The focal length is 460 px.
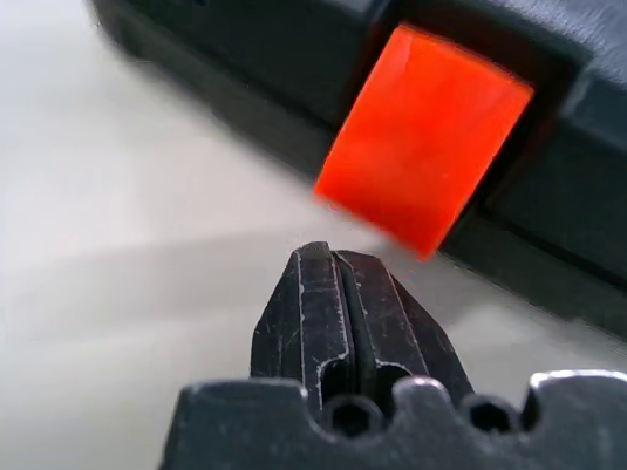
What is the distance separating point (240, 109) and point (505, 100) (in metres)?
0.080

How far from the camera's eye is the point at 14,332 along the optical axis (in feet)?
0.406

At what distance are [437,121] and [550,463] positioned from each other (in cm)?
6.1

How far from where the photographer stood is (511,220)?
0.105 m

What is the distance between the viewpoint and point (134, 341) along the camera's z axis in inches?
4.98

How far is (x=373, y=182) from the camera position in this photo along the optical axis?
9.3 centimetres

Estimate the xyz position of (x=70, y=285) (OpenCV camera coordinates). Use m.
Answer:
(-0.072, 0.015, 0.132)

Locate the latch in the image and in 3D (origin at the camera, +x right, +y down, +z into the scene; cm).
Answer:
[429,131], at (2.2, -2.0, 8.8)

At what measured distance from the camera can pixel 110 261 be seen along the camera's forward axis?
0.138m

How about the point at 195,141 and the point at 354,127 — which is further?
the point at 195,141

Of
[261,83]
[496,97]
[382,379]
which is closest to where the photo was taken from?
[382,379]

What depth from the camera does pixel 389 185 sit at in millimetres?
92

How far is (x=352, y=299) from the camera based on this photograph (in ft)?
0.252

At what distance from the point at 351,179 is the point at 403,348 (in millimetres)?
41

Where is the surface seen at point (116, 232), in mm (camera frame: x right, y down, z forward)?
(-62, -1, 143)

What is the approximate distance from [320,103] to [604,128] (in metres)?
0.060

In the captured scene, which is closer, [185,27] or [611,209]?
[611,209]

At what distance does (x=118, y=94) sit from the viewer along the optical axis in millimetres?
169
